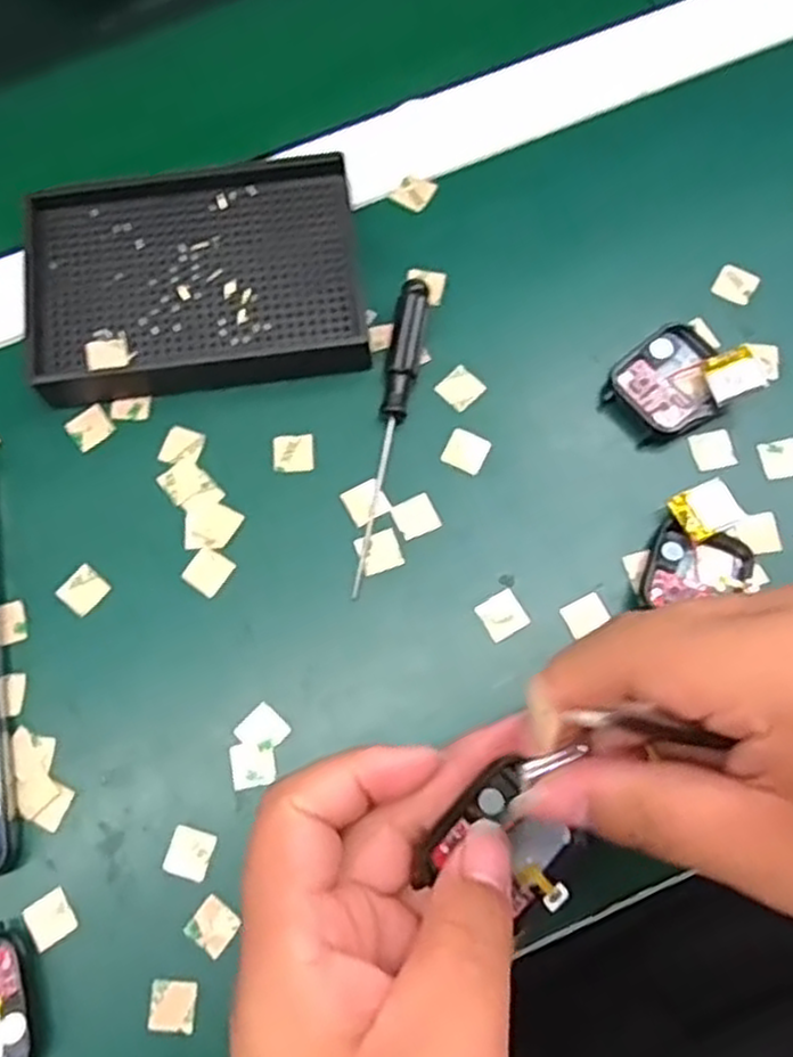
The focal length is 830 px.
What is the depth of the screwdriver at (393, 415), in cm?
33.2
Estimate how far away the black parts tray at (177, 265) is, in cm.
34.8
